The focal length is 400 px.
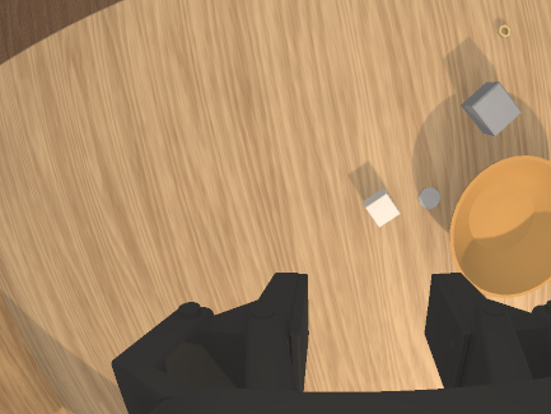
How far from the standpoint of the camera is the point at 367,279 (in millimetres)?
338

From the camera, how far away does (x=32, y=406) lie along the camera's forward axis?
0.398m

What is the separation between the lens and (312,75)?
0.980 ft

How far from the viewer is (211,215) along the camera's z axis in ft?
1.121

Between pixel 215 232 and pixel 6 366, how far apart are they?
327 millimetres

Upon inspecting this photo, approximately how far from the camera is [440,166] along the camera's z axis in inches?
11.90

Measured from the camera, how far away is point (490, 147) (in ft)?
0.956

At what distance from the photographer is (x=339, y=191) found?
1.051 feet

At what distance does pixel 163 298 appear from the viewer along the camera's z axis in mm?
372

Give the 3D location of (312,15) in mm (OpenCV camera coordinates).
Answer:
(25, -150, 286)

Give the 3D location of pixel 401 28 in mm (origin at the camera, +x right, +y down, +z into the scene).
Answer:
(94, -141, 278)

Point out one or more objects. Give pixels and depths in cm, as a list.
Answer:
- nut (507, 31): 26.1 cm
- coin (429, 198): 30.9 cm
- block (381, 208): 29.9 cm
- cube (491, 108): 25.6 cm
- bowl (514, 226): 30.1 cm
